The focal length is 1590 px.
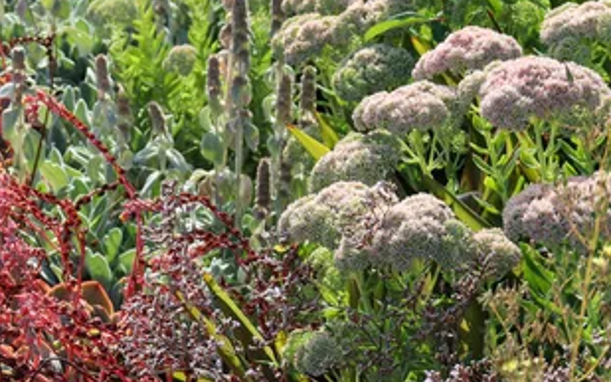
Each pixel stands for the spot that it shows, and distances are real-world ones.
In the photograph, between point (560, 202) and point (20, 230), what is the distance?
4.63 feet

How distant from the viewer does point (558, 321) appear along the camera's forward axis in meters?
2.96

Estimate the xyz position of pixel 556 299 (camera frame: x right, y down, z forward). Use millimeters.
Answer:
(412, 179, 2657)

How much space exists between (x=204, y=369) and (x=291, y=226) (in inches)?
12.4

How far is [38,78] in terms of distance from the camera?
15.3 ft

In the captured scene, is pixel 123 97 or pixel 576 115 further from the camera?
pixel 123 97

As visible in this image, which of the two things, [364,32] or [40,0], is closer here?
[364,32]

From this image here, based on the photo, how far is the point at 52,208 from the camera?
4072mm

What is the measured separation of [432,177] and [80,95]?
1.32 m

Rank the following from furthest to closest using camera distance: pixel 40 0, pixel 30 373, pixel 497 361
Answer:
pixel 40 0, pixel 30 373, pixel 497 361

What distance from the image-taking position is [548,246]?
9.21ft

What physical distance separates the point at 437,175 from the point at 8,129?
1.08 m

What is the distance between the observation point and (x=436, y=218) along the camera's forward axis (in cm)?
284

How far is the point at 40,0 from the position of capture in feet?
15.6

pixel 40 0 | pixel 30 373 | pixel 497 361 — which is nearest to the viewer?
pixel 497 361

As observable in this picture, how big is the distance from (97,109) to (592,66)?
126 cm

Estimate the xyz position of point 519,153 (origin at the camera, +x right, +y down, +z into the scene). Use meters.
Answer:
(0.43, -0.08, 3.24)

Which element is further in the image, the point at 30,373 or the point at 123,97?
the point at 123,97

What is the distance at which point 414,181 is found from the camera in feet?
11.7

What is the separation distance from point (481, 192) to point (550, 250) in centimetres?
69

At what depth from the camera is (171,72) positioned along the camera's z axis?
4.44 m

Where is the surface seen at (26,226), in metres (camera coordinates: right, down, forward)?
(-0.65, 0.08, 3.70)

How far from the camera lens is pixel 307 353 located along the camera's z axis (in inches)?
117
